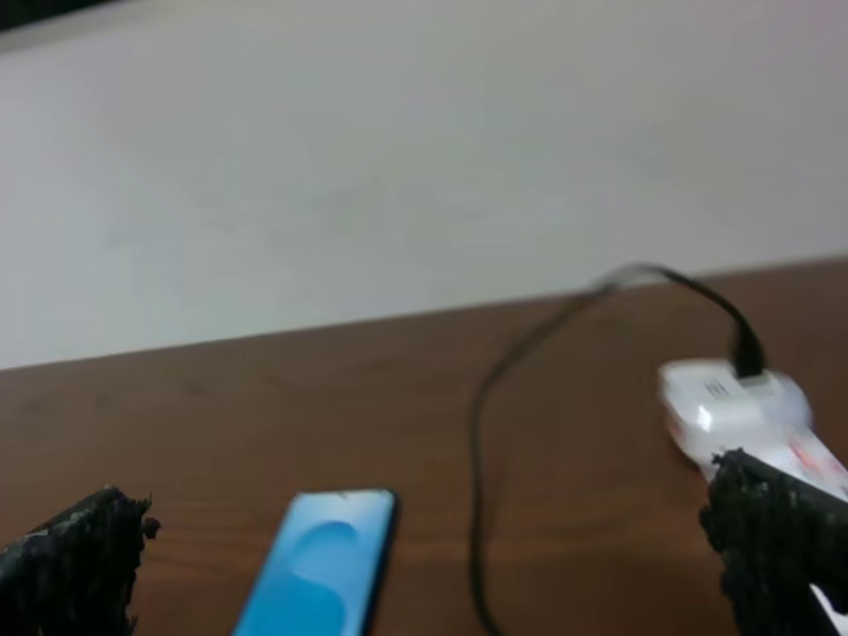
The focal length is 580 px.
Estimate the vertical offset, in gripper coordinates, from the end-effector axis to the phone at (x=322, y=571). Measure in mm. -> Down 196 mm.
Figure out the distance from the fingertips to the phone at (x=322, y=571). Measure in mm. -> Approximately 259 mm.
